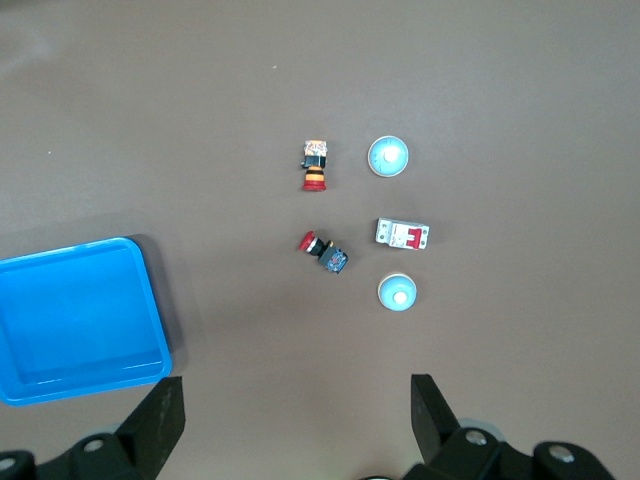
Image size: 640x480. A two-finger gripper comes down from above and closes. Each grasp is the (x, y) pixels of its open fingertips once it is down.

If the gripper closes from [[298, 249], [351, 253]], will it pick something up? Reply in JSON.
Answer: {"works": true}

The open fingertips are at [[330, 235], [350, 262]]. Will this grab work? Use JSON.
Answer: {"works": true}

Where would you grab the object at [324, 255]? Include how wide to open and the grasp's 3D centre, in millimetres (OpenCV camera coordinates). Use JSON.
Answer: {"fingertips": [[314, 262], [336, 235]], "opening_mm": 59, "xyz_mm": [5, 13, 648]}

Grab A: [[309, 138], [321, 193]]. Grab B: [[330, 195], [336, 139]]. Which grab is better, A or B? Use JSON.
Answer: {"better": "A", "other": "slips"}

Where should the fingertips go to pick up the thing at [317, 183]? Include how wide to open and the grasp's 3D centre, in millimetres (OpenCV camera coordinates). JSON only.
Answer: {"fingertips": [[297, 166], [331, 166]], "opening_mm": 55, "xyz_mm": [-13, -122, 627]}

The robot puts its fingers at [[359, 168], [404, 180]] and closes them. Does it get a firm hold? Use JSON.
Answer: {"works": false, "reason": "slips"}

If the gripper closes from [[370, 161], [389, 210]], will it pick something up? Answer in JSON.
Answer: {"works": false, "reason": "finger_hits_object"}

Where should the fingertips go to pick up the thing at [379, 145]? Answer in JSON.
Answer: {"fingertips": [[377, 132], [395, 180]]}

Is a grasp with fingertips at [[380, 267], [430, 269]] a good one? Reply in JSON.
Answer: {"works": false, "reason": "slips"}

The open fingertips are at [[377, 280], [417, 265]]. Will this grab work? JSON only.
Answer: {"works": false, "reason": "slips"}

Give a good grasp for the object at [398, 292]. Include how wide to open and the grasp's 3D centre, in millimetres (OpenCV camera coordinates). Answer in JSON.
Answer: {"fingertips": [[374, 300], [417, 279]], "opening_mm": 81, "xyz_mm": [125, 82, 653]}

